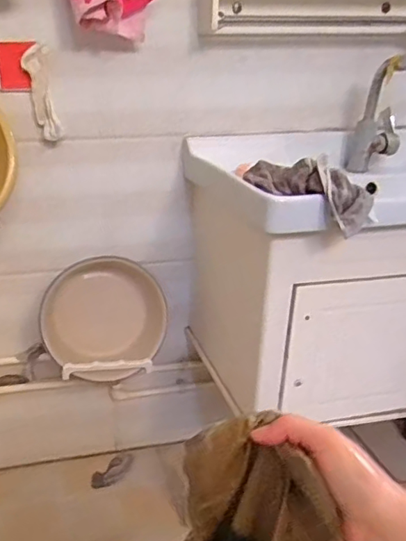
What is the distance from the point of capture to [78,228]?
1.251 m

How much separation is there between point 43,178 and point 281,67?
594 mm

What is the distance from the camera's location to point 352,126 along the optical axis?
1.291 meters

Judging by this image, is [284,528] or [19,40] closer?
[284,528]

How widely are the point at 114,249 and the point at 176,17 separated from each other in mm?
517

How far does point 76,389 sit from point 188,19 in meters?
0.946

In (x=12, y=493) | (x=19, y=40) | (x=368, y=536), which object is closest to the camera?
(x=368, y=536)

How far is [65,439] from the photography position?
146.6 centimetres

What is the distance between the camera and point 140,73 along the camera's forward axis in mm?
1137

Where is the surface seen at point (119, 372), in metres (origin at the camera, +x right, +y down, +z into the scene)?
(-0.193, 0.237, 1.175)

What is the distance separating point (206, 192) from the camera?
108.2cm

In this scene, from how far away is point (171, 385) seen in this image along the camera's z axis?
1455 millimetres

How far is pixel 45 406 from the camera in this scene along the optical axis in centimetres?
142.7

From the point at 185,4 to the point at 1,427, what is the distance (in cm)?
115.9

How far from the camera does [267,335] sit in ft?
3.163

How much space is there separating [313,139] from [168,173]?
1.095 ft

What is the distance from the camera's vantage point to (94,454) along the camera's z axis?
1.478m

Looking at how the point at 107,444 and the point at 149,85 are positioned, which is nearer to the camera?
the point at 149,85

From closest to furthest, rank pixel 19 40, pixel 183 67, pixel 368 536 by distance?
pixel 368 536 → pixel 19 40 → pixel 183 67

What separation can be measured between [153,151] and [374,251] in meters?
0.525

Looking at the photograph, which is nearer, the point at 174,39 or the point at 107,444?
the point at 174,39

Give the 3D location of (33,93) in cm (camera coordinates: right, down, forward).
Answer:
(-34.8, -36.0, 107.4)

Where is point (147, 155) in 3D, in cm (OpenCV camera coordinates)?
(-13.0, -26.1, 121.6)
